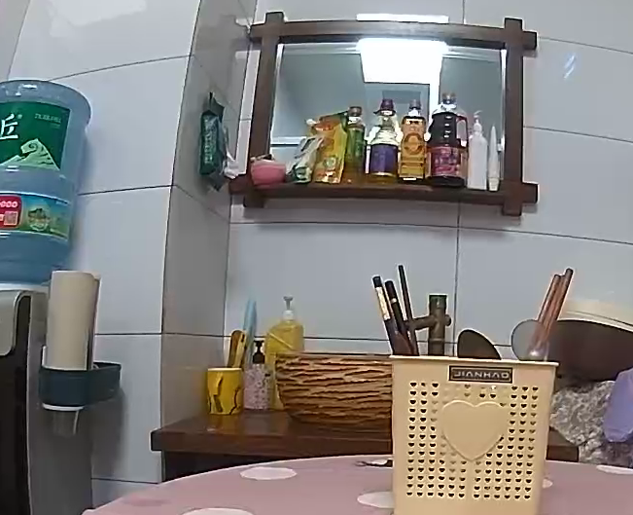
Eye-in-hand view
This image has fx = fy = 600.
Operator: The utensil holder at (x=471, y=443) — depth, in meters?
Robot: Approx. 0.463 m
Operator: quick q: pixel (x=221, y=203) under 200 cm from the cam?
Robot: Yep
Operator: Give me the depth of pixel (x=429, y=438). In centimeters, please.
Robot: Approx. 46.9 cm
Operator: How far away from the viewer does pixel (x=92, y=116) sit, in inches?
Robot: Approx. 49.5 in
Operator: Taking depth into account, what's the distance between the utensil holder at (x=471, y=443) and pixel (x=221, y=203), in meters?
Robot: Approx. 1.161 m
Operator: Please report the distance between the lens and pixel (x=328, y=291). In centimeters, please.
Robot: Approx. 152.8 cm
